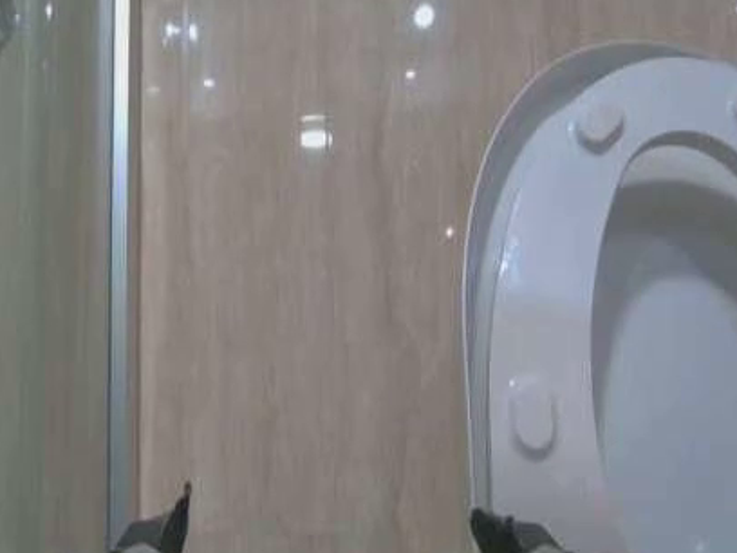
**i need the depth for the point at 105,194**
77.0 cm

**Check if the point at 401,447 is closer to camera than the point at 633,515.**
No

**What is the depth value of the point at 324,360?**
80.3 cm

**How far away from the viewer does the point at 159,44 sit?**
89.8 cm

